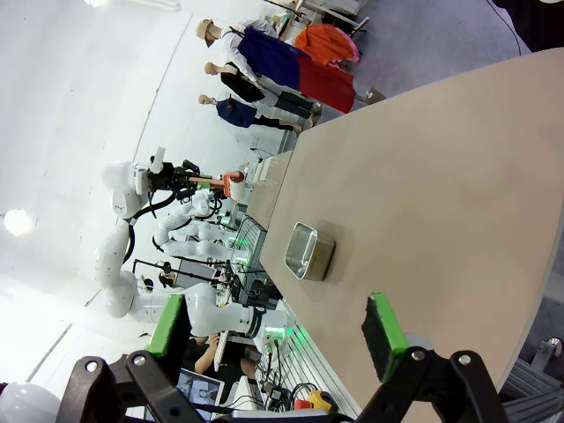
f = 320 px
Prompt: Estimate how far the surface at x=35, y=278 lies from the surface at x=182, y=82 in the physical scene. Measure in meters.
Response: 3.908 m.

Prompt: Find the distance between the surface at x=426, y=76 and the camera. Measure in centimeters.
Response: 207.9 cm.

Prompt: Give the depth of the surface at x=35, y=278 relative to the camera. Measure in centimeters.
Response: 392.8 cm.

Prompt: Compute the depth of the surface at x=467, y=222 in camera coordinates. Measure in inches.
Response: 15.4 in.

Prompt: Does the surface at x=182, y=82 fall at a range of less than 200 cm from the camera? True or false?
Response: False.

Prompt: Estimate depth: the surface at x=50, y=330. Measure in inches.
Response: 120.7 in.

